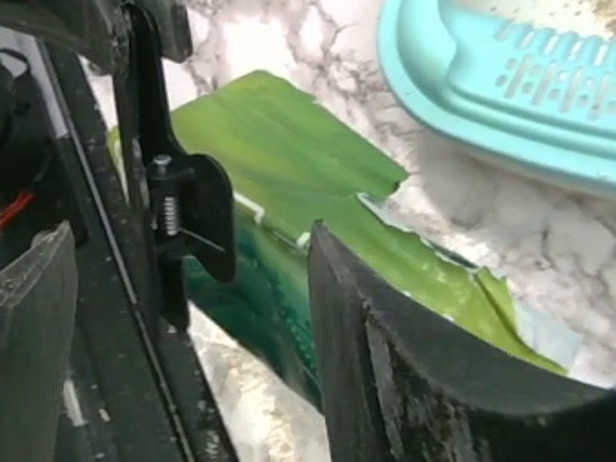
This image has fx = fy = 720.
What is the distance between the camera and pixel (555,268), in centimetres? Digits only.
46.9
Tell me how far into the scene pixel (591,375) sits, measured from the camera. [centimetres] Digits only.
44.4
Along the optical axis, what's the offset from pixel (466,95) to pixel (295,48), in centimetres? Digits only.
17.3
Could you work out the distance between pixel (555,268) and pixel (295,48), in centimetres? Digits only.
26.2
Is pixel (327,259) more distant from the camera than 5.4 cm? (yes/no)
yes
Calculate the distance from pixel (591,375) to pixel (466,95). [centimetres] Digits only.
17.9
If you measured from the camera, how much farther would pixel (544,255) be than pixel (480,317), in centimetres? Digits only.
18.3
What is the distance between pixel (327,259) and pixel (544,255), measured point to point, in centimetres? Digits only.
37.0
